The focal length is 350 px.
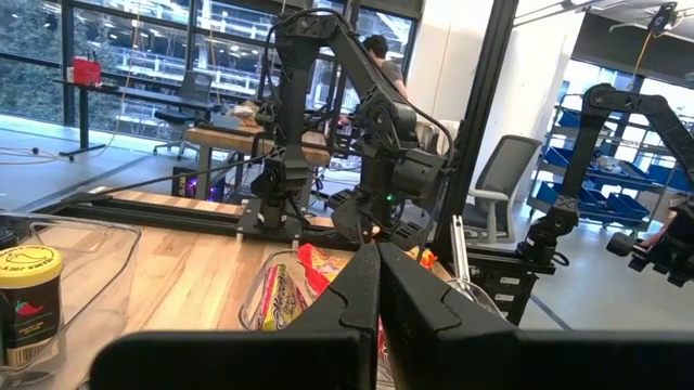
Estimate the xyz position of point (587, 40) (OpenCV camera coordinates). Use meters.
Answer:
(2.722, -1.811, 3.970)

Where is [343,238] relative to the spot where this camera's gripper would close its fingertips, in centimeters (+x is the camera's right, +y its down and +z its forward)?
(-2.3, 6.2, 60.4)

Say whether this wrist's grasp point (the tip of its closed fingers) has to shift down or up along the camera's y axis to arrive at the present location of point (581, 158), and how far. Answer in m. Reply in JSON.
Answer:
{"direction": "up", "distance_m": 0.103}

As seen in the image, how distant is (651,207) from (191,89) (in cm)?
544.2

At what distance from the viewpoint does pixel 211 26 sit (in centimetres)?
390.2

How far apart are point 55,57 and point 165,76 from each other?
1225 mm

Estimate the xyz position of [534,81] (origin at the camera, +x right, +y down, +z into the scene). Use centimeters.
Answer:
(192.7, -122.1, 363.4)

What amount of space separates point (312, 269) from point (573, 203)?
66.0 centimetres

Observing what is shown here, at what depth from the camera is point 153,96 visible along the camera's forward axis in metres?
3.844

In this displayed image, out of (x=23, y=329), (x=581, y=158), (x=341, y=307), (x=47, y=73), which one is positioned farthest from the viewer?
(x=47, y=73)

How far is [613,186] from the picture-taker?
414.6 cm

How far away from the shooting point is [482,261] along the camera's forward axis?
0.763 meters

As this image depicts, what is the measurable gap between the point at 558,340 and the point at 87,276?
1.920 ft

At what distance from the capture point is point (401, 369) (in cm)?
7.9

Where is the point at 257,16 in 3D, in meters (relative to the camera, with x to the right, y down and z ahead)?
(-1.030, -2.044, 3.913)

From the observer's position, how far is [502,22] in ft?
2.054

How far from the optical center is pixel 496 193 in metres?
2.184

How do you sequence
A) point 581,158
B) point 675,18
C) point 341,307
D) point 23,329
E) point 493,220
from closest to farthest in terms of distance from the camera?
point 341,307, point 23,329, point 581,158, point 493,220, point 675,18

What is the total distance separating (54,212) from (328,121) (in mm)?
2118

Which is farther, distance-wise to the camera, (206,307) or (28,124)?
(28,124)

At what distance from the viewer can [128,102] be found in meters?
4.188

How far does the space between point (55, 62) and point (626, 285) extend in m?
6.309

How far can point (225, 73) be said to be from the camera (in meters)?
4.023

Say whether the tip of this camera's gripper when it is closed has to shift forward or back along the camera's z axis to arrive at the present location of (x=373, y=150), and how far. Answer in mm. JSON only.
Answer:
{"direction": "forward", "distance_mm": 415}

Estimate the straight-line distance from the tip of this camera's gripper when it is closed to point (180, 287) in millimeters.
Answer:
465

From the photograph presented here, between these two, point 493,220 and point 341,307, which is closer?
point 341,307

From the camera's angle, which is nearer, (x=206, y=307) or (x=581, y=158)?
(x=206, y=307)
